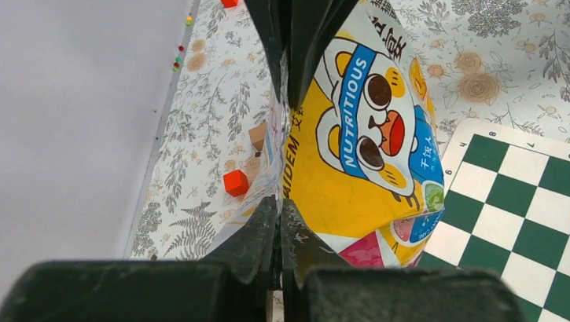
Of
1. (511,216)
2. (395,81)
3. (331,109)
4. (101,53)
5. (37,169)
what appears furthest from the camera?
(101,53)

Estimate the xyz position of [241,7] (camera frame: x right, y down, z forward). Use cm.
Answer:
(-8.1, -28.7, 63.0)

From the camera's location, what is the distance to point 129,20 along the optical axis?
54.8 cm

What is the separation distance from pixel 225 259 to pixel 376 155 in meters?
0.158

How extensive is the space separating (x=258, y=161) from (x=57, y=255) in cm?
27.9

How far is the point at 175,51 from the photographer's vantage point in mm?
659

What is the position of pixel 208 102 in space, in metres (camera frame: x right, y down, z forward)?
(-0.126, -0.097, 0.558)

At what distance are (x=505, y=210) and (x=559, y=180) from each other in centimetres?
6.0

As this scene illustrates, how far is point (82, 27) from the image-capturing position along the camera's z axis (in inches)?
18.27

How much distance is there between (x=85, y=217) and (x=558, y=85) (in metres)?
0.605

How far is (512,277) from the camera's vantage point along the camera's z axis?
0.319 metres

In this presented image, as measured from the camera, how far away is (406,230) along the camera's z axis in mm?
238

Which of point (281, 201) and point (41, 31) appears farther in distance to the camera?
point (41, 31)

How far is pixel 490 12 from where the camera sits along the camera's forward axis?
1.463 ft

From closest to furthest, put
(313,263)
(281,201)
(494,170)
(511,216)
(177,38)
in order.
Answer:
(313,263) → (281,201) → (511,216) → (494,170) → (177,38)

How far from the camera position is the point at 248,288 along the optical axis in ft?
0.136

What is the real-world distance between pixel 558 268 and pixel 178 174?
18.62 inches

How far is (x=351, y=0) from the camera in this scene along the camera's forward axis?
151 mm

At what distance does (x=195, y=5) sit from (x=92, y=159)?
409mm

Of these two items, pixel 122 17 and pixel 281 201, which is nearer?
pixel 281 201

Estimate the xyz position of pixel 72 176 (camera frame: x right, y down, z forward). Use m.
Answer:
(-0.280, 0.020, 0.440)

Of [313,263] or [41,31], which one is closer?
[313,263]

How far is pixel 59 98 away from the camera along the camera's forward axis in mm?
427
